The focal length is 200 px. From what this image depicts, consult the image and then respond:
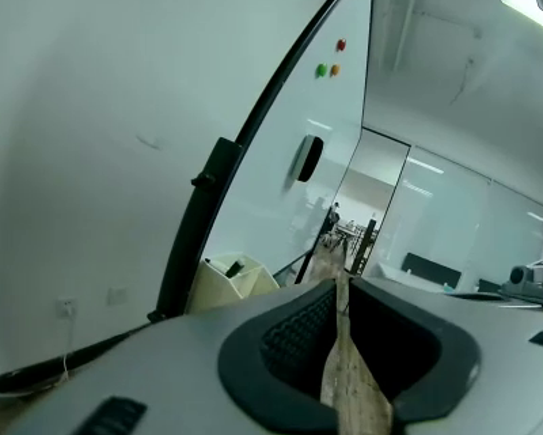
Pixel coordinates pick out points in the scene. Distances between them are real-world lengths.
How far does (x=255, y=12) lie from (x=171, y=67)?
1.813 feet

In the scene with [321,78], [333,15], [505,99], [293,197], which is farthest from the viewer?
[505,99]

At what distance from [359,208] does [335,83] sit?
2.415m

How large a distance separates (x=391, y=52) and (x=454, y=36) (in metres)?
0.825

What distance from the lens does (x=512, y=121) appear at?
1.287 metres

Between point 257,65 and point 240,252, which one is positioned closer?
point 240,252

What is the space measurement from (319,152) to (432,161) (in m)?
2.316

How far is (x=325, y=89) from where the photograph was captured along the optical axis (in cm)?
40.8

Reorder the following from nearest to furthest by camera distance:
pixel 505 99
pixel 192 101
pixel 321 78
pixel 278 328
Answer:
pixel 278 328
pixel 321 78
pixel 192 101
pixel 505 99

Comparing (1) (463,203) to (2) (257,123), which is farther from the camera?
(1) (463,203)

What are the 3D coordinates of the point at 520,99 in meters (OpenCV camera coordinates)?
(3.026, -1.405, 1.040)

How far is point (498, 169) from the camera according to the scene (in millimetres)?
1445

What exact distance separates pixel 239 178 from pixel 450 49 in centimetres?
286.7

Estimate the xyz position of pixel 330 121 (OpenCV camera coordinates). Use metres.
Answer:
(0.166, -0.286, 0.549)

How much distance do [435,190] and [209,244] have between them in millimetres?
2504

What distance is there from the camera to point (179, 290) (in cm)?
28.2

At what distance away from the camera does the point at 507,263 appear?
4.609 feet

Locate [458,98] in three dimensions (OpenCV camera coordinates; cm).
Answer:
(239.7, -155.6, 166.2)

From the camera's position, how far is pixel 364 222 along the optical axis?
2.583 meters

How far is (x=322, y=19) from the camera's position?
0.238 metres

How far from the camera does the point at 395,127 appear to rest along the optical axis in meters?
2.071

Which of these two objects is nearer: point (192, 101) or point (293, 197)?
point (293, 197)

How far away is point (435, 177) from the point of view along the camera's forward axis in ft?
6.083
